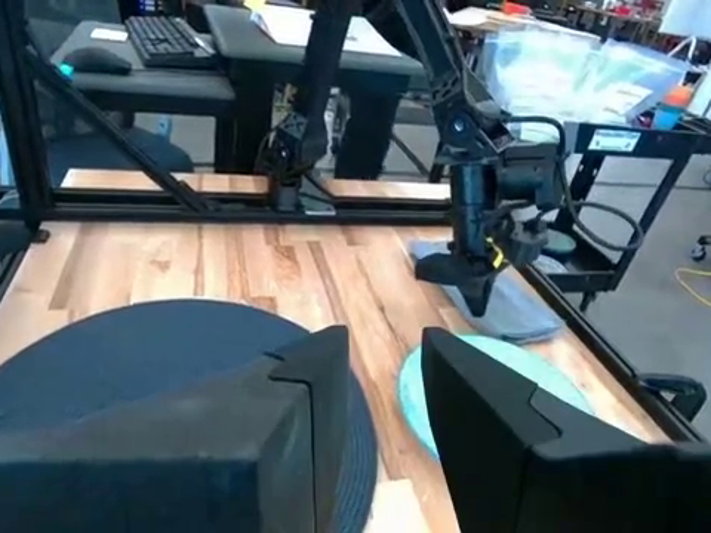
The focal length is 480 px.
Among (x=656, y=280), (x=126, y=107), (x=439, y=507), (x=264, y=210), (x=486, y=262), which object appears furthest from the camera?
(x=656, y=280)

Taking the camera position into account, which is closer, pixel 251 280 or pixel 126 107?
pixel 251 280

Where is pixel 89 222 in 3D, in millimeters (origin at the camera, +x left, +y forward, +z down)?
(397, 706, -65)

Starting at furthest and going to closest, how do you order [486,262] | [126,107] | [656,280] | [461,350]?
[656,280] → [126,107] → [486,262] → [461,350]

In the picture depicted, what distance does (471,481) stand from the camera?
0.078 metres

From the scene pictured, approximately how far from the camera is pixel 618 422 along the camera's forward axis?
21.57 inches

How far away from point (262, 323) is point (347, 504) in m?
0.241

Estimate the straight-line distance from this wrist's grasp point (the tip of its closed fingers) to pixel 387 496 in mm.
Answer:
366

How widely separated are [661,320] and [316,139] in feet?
7.167

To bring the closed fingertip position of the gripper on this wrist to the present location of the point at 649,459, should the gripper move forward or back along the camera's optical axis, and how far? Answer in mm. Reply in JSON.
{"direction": "back", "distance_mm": 69}

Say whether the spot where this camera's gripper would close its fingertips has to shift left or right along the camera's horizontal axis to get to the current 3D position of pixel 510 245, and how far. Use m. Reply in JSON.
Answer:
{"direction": "right", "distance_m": 0.176}

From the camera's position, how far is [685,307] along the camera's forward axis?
7.903 ft

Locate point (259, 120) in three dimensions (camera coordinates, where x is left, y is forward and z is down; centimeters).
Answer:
(20.6, 102.8, -31.3)

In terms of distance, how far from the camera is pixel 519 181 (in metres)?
0.561

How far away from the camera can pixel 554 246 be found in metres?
2.175

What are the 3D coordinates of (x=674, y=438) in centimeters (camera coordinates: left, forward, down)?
(-35.2, 53.5, 19.1)

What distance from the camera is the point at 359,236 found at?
80.6 centimetres

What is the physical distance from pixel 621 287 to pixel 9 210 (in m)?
2.567

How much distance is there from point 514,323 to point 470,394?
626 millimetres

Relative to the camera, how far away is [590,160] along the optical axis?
6.895 ft

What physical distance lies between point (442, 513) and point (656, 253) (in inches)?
117.17

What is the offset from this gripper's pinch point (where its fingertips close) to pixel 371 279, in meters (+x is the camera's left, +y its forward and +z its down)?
(-0.015, 0.596, 0.000)

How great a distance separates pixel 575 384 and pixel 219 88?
86.7 cm

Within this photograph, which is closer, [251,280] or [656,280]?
[251,280]

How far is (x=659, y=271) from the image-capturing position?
105.50 inches

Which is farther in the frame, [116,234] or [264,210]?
[264,210]

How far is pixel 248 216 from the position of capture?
773 mm
